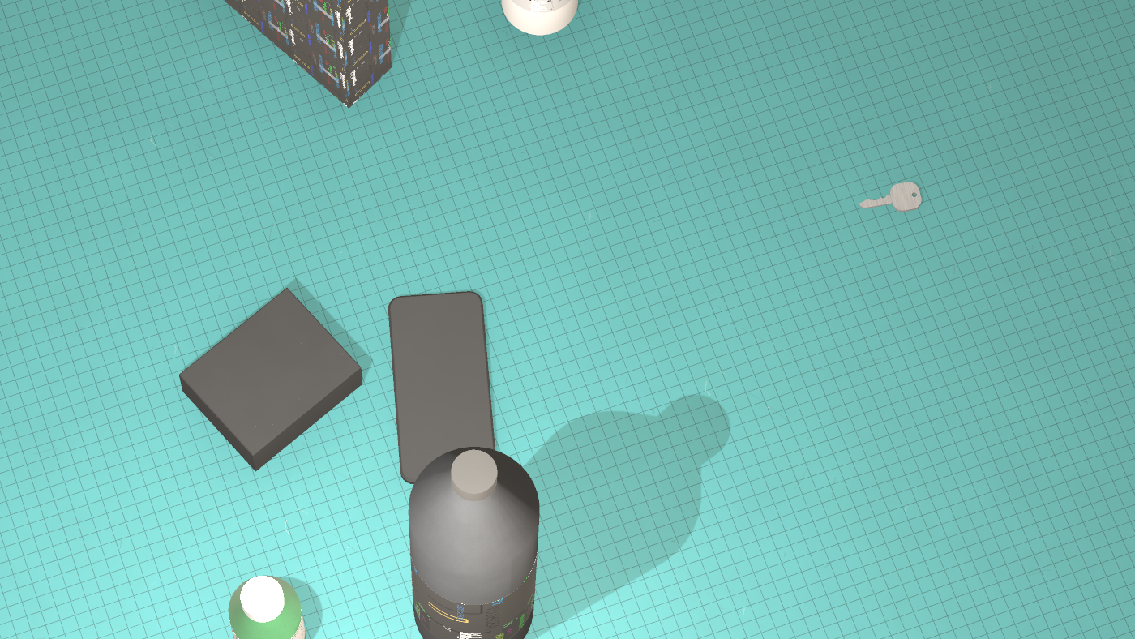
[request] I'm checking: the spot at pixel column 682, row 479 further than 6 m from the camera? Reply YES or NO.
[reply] NO
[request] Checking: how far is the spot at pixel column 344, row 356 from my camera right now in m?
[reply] 2.56 m from the camera.
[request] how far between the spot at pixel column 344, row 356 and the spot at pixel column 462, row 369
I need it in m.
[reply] They're about 0.09 m apart.
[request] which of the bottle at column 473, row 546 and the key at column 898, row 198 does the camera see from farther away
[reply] I think the key.
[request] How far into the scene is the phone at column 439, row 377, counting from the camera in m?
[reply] Approximately 2.59 m.
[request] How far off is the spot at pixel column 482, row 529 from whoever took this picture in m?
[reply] 2.27 m.
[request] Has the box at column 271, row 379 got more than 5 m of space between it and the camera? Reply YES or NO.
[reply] NO
